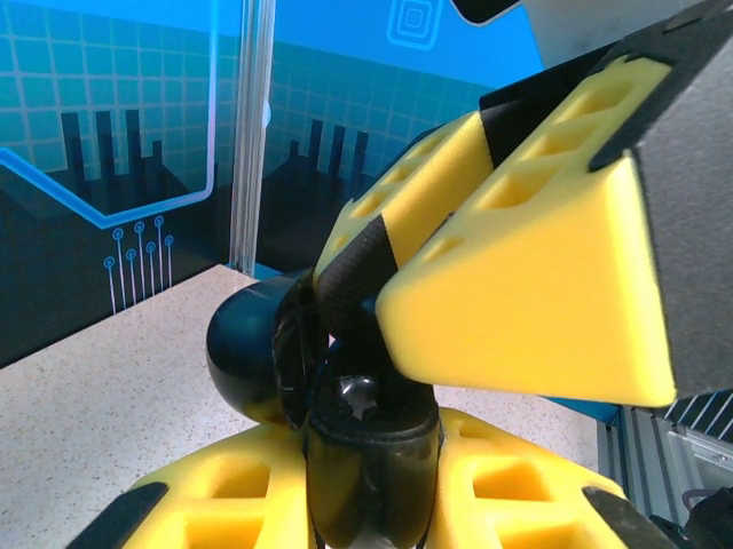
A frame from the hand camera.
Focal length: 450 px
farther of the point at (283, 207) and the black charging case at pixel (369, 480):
The point at (283, 207)
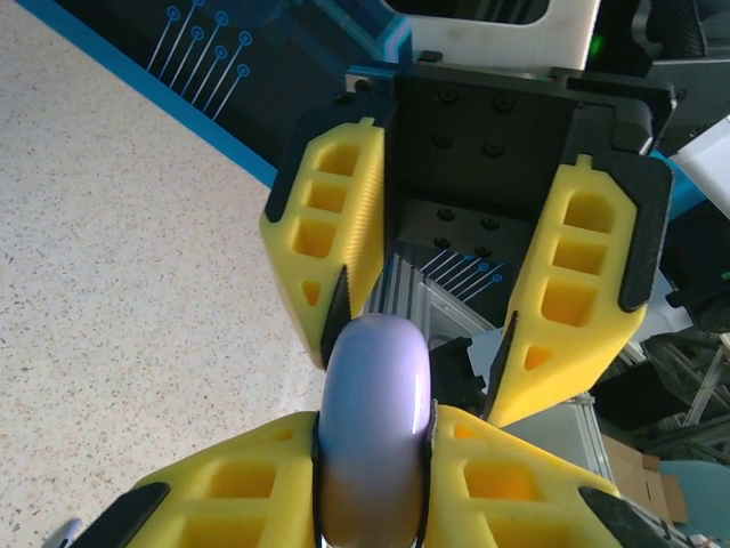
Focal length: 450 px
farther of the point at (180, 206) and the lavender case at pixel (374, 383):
The point at (180, 206)
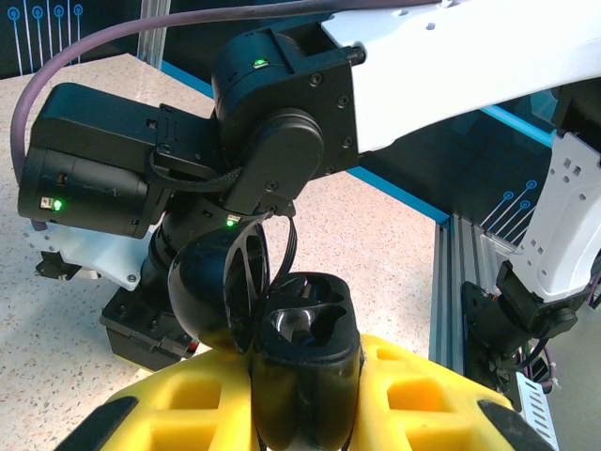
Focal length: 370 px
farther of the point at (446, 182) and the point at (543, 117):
The point at (446, 182)
